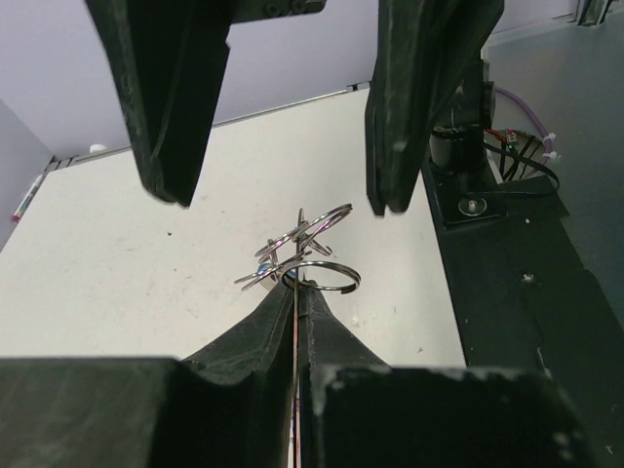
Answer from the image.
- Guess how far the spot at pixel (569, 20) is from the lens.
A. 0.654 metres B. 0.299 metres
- A. 0.654 metres
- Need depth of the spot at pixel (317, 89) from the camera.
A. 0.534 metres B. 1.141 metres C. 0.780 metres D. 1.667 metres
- C. 0.780 metres
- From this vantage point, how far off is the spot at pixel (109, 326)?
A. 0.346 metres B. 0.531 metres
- B. 0.531 metres
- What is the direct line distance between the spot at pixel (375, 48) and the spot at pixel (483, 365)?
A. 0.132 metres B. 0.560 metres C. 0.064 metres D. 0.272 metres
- B. 0.560 metres
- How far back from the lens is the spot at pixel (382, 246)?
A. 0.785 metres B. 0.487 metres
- B. 0.487 metres
